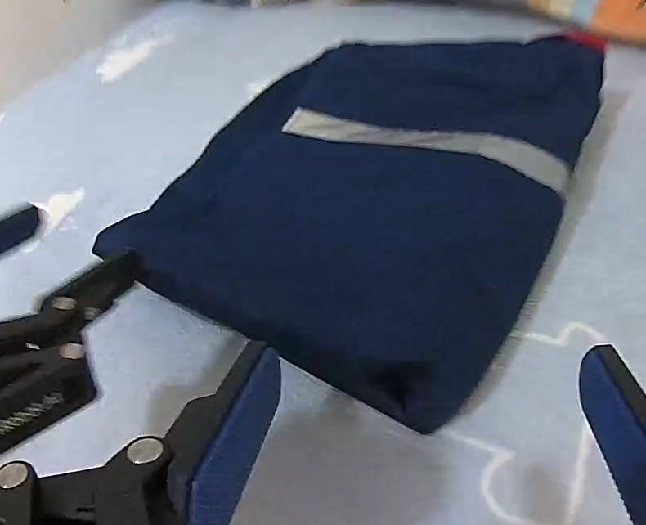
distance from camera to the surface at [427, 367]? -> It's about 22.4 centimetres away.
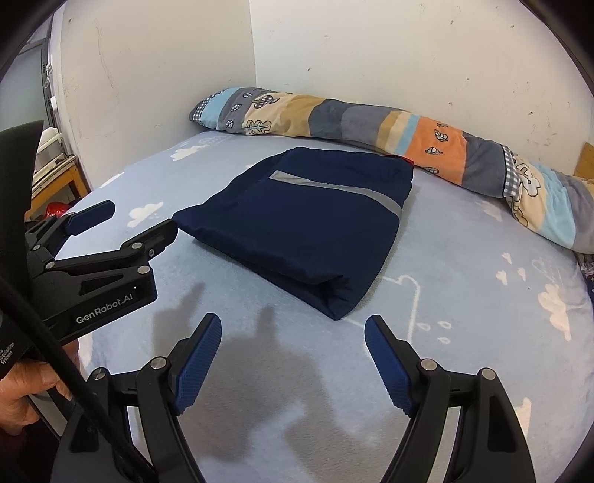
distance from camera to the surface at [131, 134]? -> It's about 64.8 centimetres away.
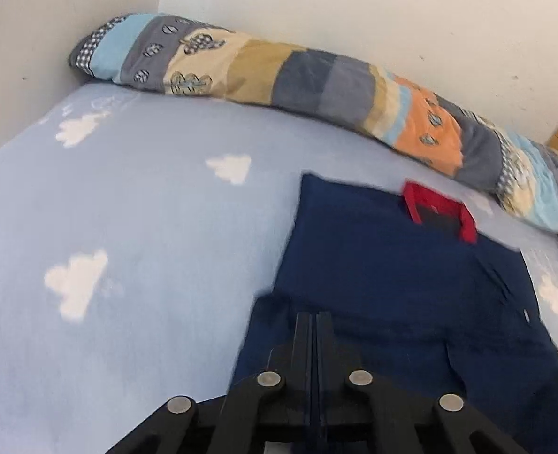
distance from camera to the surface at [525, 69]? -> It's about 75.9 centimetres away.
